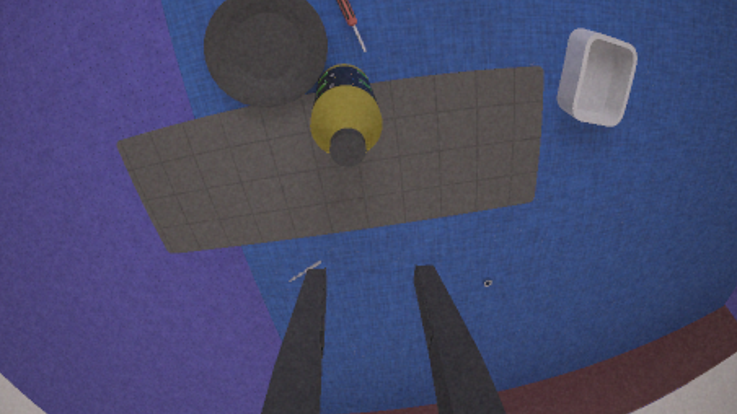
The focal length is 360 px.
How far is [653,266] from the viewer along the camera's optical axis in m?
0.718

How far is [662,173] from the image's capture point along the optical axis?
1.851 feet

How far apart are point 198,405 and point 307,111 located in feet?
8.691

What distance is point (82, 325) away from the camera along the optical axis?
1669mm

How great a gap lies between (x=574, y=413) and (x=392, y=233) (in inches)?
33.80

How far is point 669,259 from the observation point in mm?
715

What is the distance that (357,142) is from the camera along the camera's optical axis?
0.286 m

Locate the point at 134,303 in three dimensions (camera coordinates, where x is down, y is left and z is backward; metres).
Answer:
(0.518, 1.208, -1.555)

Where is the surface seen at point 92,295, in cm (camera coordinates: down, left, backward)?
(50.1, 149.6, -151.9)

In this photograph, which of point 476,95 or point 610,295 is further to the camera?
point 610,295

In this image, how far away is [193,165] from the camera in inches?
19.29

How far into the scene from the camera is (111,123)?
1.037 meters

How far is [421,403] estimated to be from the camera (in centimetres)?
95.0

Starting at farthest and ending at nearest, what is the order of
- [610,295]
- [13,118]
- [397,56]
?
[13,118] > [610,295] > [397,56]

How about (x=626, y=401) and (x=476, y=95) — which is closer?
(x=476, y=95)

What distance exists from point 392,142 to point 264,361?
1.763 meters

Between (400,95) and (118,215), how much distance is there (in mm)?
1359
